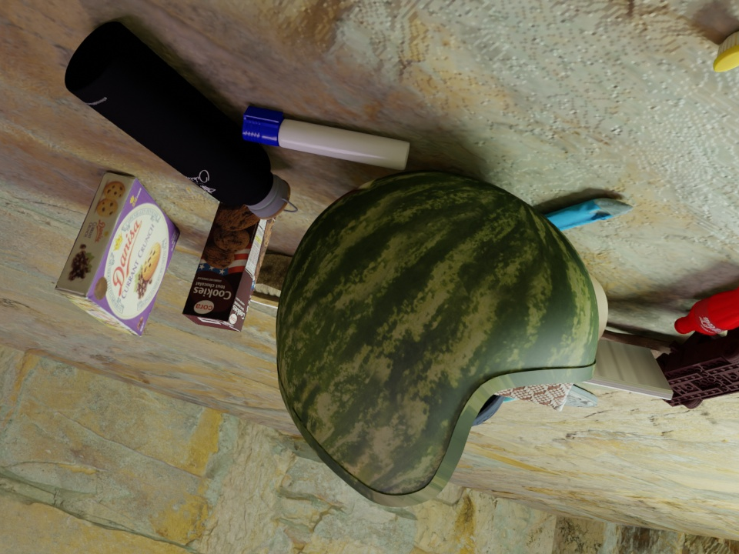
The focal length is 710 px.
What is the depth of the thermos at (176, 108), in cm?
58.5
